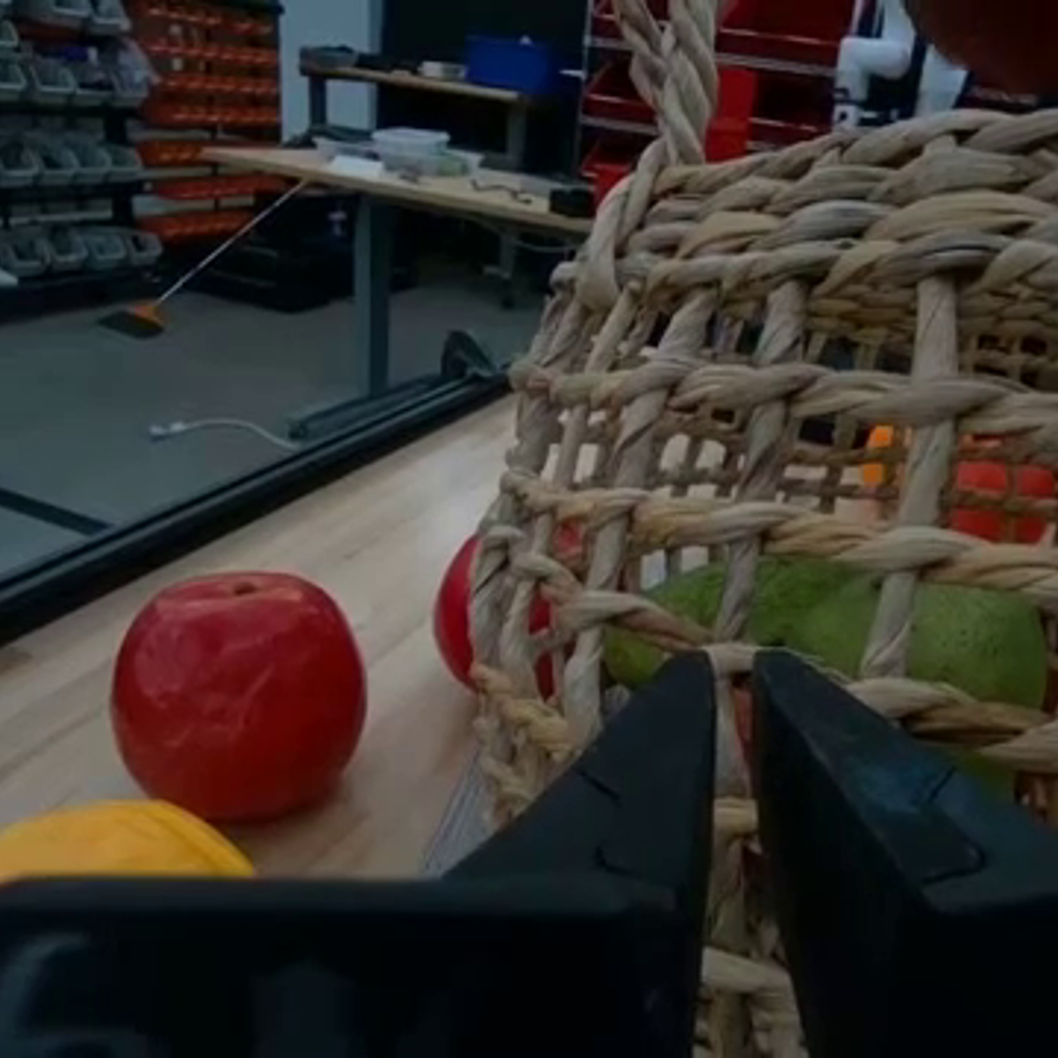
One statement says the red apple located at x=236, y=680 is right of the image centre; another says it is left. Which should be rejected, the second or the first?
the first
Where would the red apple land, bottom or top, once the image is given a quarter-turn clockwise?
top
